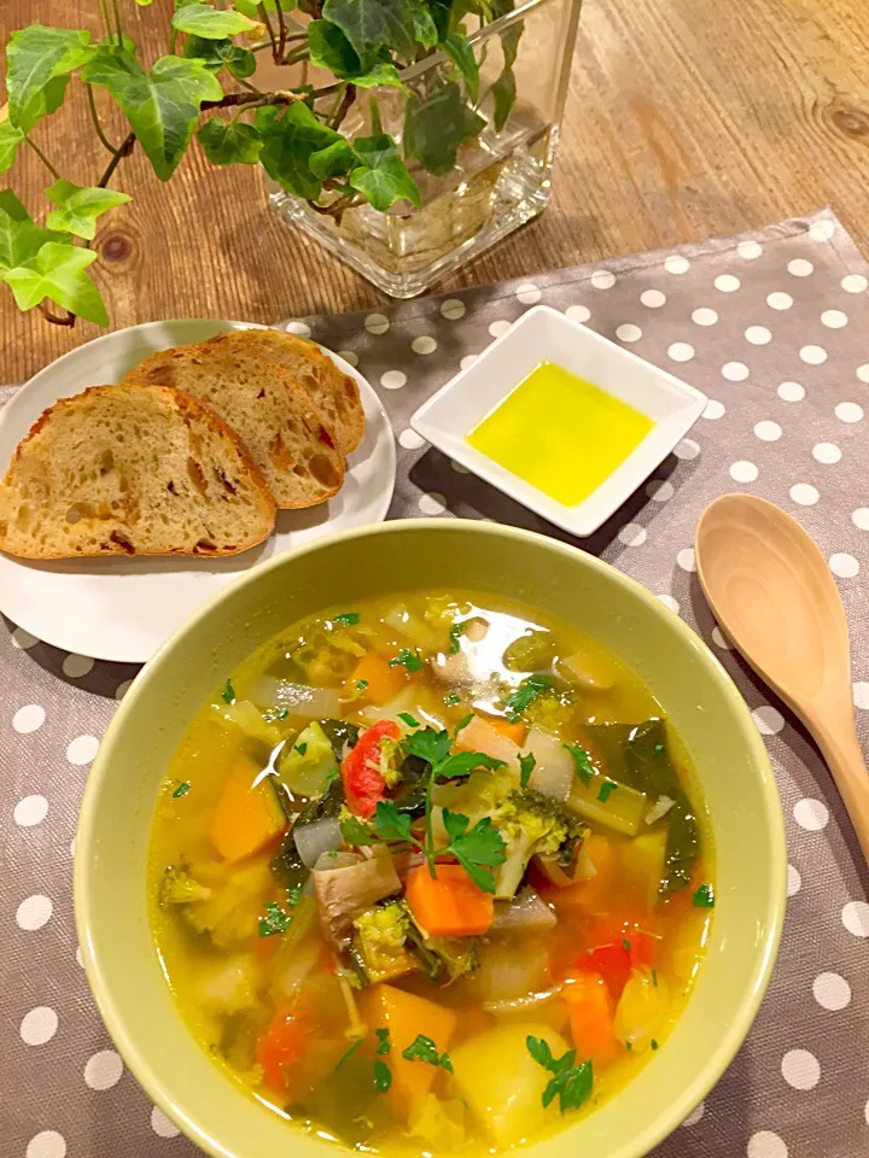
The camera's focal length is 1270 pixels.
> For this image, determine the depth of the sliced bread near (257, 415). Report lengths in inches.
approx. 18.9 inches
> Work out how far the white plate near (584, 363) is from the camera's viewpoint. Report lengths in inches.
approx. 20.0 inches
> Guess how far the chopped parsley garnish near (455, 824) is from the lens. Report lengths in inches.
approx. 13.6 inches
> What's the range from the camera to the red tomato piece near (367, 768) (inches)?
approx. 14.6 inches
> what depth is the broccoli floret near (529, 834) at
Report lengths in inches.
approx. 14.0 inches
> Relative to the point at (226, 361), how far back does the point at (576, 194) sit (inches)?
approx. 4.0 inches
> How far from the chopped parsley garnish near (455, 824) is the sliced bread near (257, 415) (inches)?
approx. 7.9 inches
